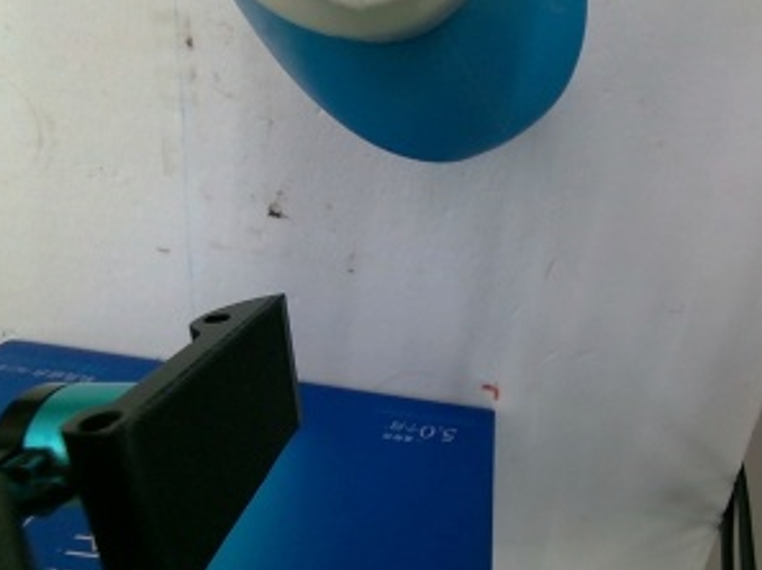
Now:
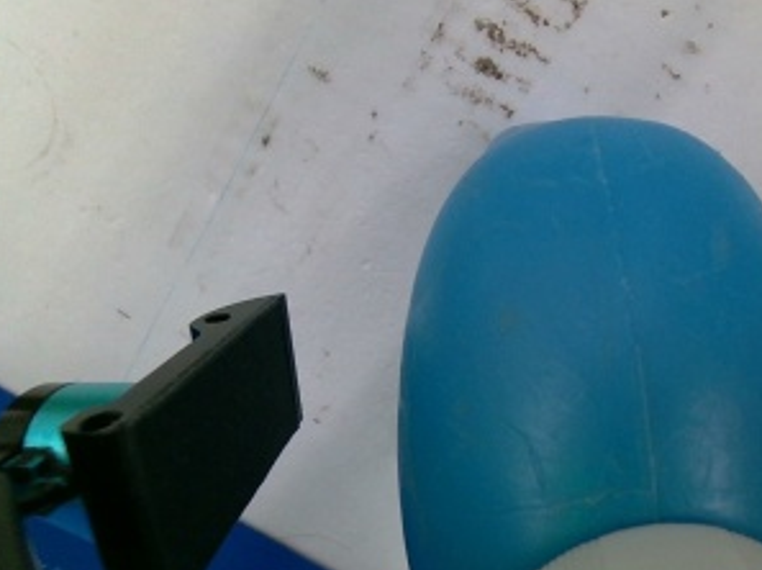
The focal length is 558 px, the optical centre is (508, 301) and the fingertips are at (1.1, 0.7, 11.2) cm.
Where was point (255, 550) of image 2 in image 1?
[350, 401]
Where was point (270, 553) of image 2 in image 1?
[365, 399]
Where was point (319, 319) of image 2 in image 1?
[308, 179]
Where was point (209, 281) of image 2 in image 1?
[210, 189]
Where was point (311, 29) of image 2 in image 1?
out of view
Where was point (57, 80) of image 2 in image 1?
[17, 75]
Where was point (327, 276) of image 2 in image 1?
[295, 137]
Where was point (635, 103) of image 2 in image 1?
out of view
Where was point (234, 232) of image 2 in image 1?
[207, 136]
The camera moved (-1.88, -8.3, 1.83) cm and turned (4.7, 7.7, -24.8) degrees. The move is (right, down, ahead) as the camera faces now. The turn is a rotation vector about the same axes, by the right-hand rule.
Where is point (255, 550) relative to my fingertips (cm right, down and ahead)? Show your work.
Same point in image 1: (350, 401)
Lens distortion: small
With the camera's turn undone = (350, 401) rotated by (-4.7, -7.7, 24.8) degrees = (225, 356)
Disparity in y = 356 - 550 = -194 px
Pixels from centre = 356 - 301 = 55 px
Depth = (focal length * move down - pixels from centre * move ahead) / disparity = (558 * (-8.3) - 55 * 1.83) / (-194) = (-4631.4 - 100.65) / (-194) = -4732.05 / (-194) = 24.4 cm
Right of the camera: about -11.2 cm
Down from the camera: about 11.0 cm
Offset = (right, down, depth) - fingertips = (-11.2, 11.0, 24.4) - (1.1, 0.7, 11.2) = (-12.3, 10.3, 13.2) cm
Would closing now pinch that exact spot? no
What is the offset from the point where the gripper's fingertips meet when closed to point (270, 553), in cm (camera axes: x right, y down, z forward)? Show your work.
Same point in image 1: (365, 399)
Lens distortion: small
With the camera's turn undone = (365, 399) rotated by (-4.7, -7.7, 24.8) degrees = (241, 361)
Disparity in y = 361 - 553 = -192 px
Pixels from centre = 361 - 301 = 60 px
Depth = (focal length * move down - pixels from centre * move ahead) / disparity = (558 * (-8.3) - 60 * 1.83) / (-192) = (-4631.4 - 109.8) / (-192) = -4741.2 / (-192) = 24.7 cm
Right of the camera: about -10.6 cm
Down from the camera: about 11.3 cm
Offset = (right, down, depth) - fingertips = (-10.6, 11.3, 24.7) - (1.1, 0.7, 11.2) = (-11.7, 10.6, 13.5) cm
Would closing now pinch that exact spot? no
